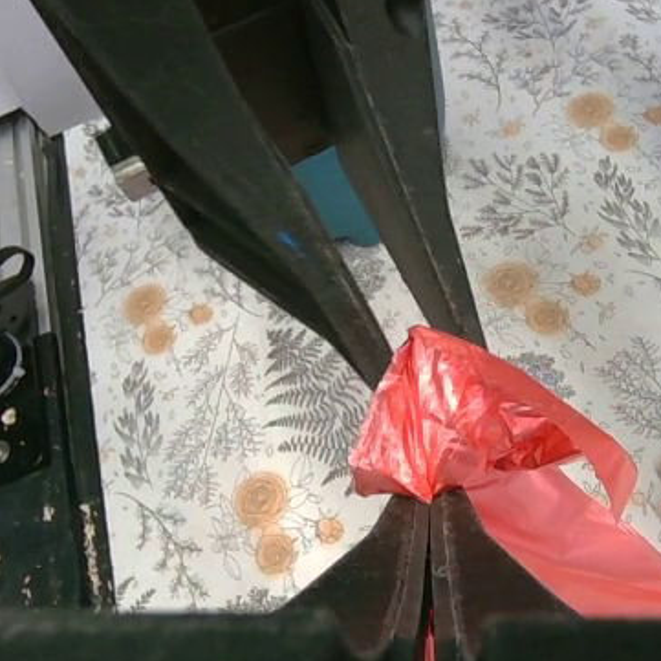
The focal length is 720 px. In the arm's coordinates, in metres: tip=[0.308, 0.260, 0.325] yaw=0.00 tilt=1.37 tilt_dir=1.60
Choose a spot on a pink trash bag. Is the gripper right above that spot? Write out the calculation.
Pink trash bag: at (460, 418)
Where the gripper would land: (431, 490)
Gap right in the picture ≈ 0.009 m
Gap up in the picture ≈ 0.006 m
Picture right, in the arm's axes = (cos(yaw), sin(yaw)) = (cos(0.00), sin(0.00)) = (1.000, 0.000)
Picture up, in the arm's axes = (-sin(yaw), cos(yaw)) = (0.000, 1.000)
Move = gap right × picture right + gap up × picture up = 0.009 × (1.000, 0.000) + 0.006 × (0.000, 1.000) = (0.009, 0.006) m
Goal = tip + move = (0.308, 0.260) + (0.009, 0.006) = (0.317, 0.266) m
Length of the move = √(0.009² + 0.006²) = 0.011 m
Lined up (within 0.02 m)? 0.011 < 0.02, so yes
